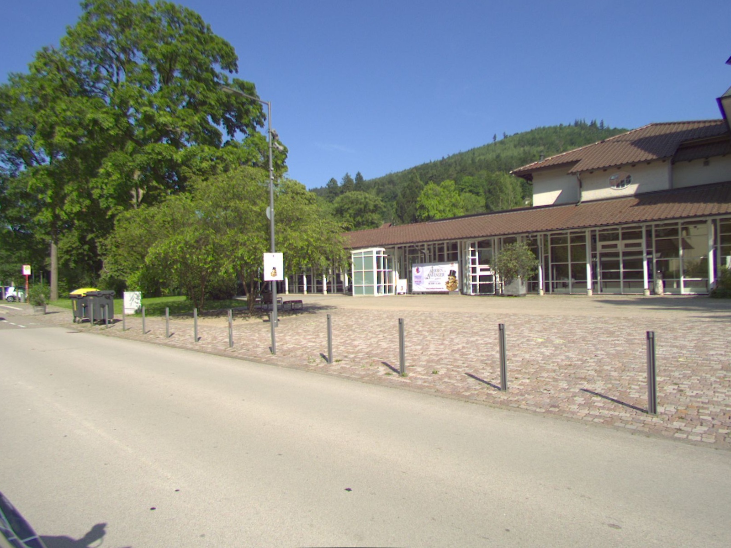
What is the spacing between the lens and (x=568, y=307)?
56.0 ft

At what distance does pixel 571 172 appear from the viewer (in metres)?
30.6

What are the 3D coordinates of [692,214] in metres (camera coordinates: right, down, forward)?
(13.41, -2.35, 19.07)

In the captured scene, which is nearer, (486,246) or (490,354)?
(490,354)

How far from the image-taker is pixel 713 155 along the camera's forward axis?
77.7 ft

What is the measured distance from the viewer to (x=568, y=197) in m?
30.6

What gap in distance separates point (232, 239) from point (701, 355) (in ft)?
44.0

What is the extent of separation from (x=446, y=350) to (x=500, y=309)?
8705mm

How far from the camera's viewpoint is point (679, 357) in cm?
777

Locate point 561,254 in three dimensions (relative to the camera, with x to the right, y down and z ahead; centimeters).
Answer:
(1300, -127, 3060)

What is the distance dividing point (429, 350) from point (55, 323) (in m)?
20.1

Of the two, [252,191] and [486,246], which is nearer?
[252,191]

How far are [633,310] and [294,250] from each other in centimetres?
1130

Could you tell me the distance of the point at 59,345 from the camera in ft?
41.6

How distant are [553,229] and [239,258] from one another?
15.6 meters

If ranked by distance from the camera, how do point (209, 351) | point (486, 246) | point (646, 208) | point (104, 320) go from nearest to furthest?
point (209, 351)
point (104, 320)
point (646, 208)
point (486, 246)

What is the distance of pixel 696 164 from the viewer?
80.8 ft

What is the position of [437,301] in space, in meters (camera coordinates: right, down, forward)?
(3.73, 1.41, 23.81)

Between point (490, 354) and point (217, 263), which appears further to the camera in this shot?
point (217, 263)

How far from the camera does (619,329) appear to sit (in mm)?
10742

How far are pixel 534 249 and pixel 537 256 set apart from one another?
0.81m

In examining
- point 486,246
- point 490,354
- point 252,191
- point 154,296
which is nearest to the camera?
point 490,354

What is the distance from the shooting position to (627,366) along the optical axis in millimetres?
7337
